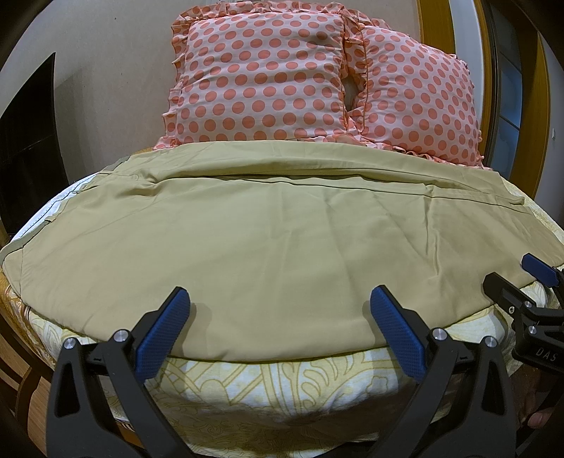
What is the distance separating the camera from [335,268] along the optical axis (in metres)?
0.12

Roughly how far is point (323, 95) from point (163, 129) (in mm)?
473

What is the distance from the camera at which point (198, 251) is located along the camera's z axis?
14.2 centimetres

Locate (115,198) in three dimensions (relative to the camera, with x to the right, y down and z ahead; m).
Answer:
(-0.208, -0.041, 0.211)

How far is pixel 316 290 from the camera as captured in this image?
0.11 meters

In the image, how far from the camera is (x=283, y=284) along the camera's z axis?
11.7 cm

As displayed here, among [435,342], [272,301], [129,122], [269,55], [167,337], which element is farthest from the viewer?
[129,122]

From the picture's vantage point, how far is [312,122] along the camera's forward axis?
42.2 cm

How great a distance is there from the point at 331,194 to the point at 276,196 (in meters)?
0.05

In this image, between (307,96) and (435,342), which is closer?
(435,342)

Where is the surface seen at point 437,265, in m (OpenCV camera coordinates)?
(0.111, 0.025, 0.122)

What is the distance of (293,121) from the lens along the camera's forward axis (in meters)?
0.42

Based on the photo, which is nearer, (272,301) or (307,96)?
(272,301)

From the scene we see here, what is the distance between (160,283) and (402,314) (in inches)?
5.23

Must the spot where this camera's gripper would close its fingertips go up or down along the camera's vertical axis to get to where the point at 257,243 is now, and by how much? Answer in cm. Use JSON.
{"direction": "up", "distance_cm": 2.6}

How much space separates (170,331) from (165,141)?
561 mm

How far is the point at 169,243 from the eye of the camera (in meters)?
0.15

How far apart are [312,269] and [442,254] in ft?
0.35

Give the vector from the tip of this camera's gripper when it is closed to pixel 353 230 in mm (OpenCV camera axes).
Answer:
(55, -35, 25)

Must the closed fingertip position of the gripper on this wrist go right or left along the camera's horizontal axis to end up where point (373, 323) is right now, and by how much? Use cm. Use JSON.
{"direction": "right", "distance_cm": 4.7}

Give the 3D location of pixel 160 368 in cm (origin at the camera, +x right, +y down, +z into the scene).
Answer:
(-5.6, 6.5, 7.4)

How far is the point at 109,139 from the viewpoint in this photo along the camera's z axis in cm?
53.3

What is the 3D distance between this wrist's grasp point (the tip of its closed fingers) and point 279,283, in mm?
13

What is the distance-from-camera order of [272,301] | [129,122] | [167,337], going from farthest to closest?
[129,122] → [272,301] → [167,337]

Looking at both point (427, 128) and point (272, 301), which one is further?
point (427, 128)

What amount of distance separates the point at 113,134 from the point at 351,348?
854mm

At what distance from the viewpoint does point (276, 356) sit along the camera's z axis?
0.278 ft
